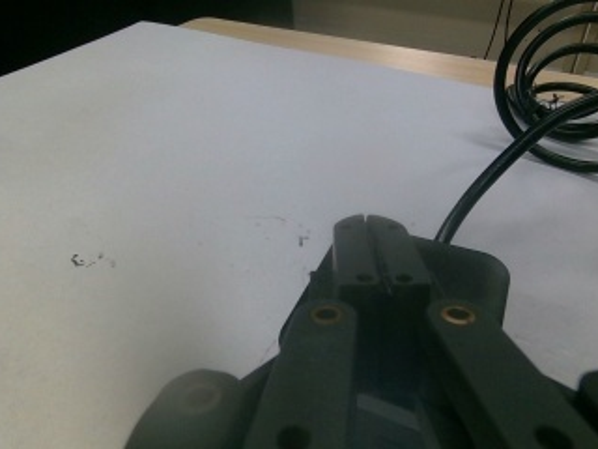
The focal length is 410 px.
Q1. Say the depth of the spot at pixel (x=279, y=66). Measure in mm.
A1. About 408 mm.

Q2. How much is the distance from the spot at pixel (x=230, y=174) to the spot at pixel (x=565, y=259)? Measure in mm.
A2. About 208 mm.

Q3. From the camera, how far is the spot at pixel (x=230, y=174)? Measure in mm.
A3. About 284 mm.

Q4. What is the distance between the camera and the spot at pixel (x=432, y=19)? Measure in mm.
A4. About 1275 mm.

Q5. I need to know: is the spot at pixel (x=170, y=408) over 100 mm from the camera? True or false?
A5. False.

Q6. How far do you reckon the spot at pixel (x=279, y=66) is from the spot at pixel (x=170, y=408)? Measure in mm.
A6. About 395 mm.

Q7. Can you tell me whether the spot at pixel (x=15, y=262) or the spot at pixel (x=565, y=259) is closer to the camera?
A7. The spot at pixel (x=565, y=259).

